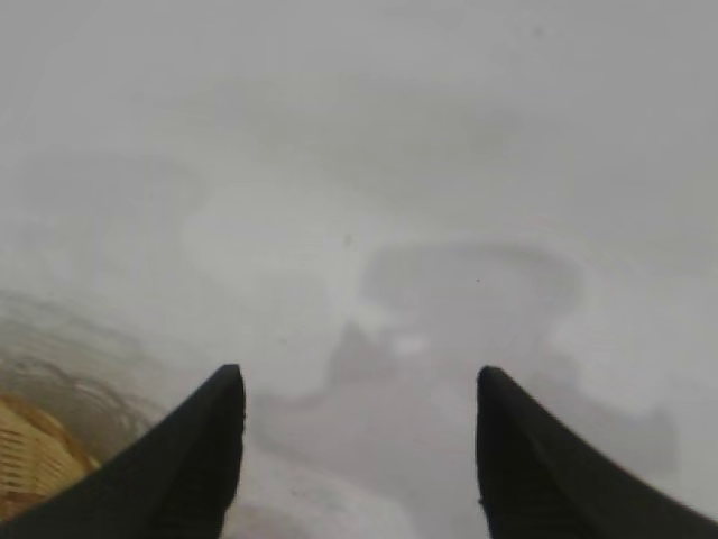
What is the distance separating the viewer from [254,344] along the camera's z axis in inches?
9.45

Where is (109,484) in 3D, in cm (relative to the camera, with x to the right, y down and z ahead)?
(-3.4, 3.0, 7.7)

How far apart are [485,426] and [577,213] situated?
0.449 feet

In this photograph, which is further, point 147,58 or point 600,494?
point 147,58

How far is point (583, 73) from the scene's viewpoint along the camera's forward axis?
23.4 centimetres

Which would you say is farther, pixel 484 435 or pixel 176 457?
pixel 484 435

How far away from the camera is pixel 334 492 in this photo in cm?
22.5

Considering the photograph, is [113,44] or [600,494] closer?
[600,494]

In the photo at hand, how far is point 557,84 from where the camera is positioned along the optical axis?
0.773ft

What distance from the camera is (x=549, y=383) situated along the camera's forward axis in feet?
0.71

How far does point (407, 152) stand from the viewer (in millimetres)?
242

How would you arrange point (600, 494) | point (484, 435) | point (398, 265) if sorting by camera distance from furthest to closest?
point (398, 265)
point (484, 435)
point (600, 494)

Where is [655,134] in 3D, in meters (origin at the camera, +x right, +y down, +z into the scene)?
(0.114, -0.048, 0.226)

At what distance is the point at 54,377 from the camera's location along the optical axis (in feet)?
0.83

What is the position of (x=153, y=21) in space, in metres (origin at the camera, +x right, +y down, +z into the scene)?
(-0.099, -0.111, 0.275)

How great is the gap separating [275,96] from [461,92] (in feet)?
0.27

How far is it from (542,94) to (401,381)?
0.13 metres

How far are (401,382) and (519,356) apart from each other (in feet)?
0.15

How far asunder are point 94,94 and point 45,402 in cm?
14.2

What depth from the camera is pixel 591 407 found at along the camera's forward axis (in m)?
0.21

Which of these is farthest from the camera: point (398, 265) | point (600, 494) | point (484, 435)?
point (398, 265)

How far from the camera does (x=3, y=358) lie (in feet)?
0.85
